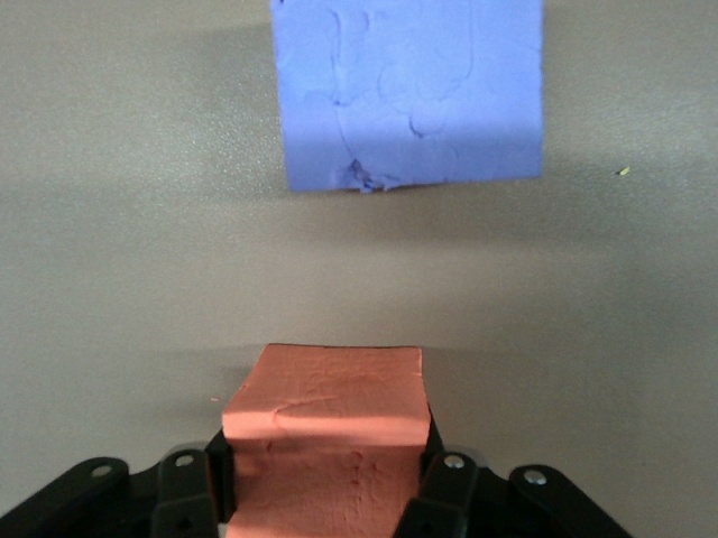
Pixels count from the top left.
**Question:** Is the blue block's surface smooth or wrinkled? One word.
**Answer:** Wrinkled

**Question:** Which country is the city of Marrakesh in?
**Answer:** Marrakesh is in Morocco.

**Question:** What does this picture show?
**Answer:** It shows a black gripper holding an orange-red block, with a blue block nearby on a grey surface.

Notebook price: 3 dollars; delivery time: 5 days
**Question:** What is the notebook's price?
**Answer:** The notebook's price is 3 dollars.

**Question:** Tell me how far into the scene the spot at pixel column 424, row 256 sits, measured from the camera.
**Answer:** About 0.167 meters

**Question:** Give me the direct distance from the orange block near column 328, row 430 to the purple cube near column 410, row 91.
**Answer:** About 0.092 meters

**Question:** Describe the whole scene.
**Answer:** A black gripper holds an orange-red block at the bottom of the view. A blue block with a creased surface sits ahead of it, partly cut off by the top edge. Both are seen against a plain grey surface with a few tiny specks on it.

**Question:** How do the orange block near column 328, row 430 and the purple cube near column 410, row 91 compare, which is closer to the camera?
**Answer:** The purple cube

